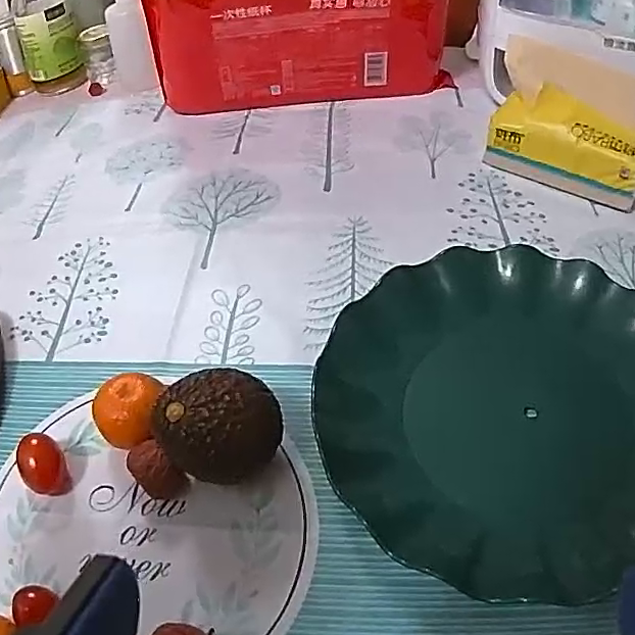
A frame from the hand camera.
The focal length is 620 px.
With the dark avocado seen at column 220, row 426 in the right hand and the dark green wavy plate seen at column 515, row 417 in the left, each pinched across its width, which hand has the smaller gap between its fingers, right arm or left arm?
right arm
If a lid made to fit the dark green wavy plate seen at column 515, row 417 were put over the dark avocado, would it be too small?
no
